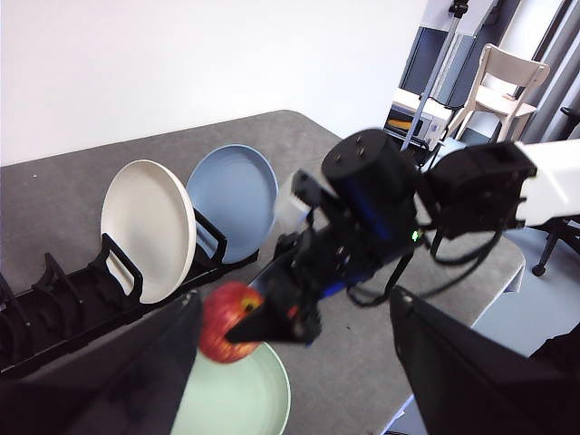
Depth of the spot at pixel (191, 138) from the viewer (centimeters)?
~101.6 centimeters.

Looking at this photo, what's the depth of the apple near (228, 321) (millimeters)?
~380 millimeters.

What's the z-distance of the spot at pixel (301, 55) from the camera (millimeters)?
~1192 millimeters.

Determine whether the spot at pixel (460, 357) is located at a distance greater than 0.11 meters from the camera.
No.

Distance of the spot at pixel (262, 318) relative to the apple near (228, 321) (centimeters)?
~4.1 centimeters.

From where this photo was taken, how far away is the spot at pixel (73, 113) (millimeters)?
~826 millimeters.

